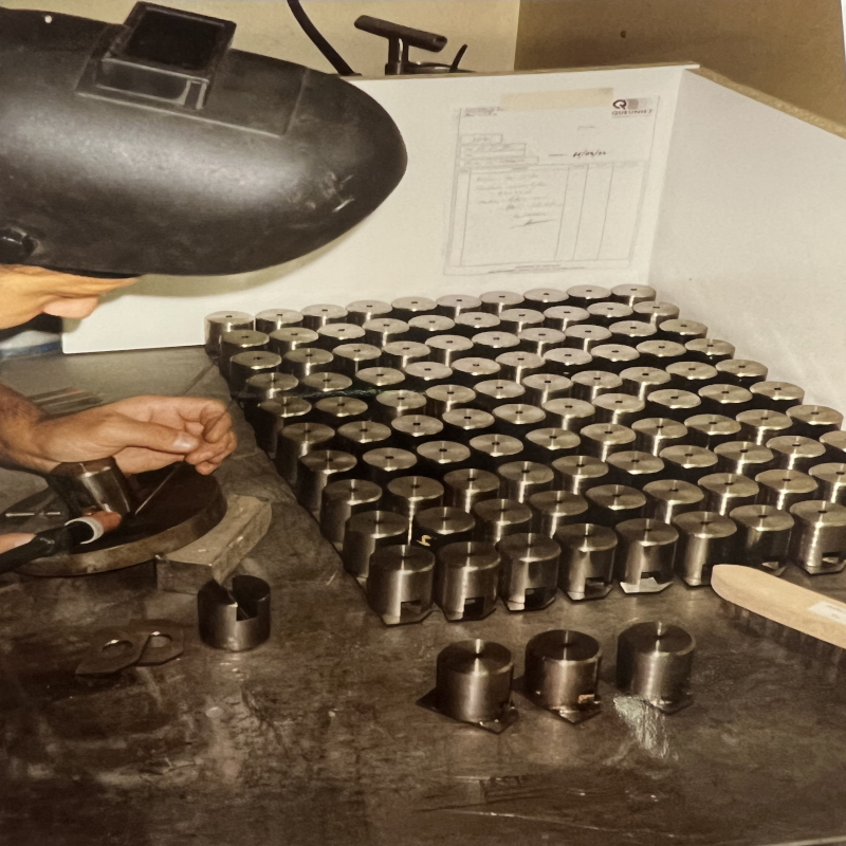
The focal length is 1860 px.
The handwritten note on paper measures 0.23 m across.
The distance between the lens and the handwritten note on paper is 1.96 m.
